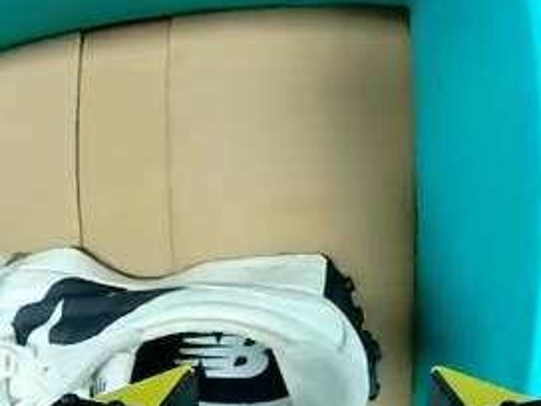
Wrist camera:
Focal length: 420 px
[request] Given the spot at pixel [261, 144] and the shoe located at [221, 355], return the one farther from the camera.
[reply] The spot at pixel [261, 144].
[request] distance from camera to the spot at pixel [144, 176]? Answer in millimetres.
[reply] 244 mm.
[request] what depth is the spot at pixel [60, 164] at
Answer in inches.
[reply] 9.8 in.
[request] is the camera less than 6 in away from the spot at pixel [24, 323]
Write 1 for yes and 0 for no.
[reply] 0
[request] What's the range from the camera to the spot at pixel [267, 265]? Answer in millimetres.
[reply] 228 mm.
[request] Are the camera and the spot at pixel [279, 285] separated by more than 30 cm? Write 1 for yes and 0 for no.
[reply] 0
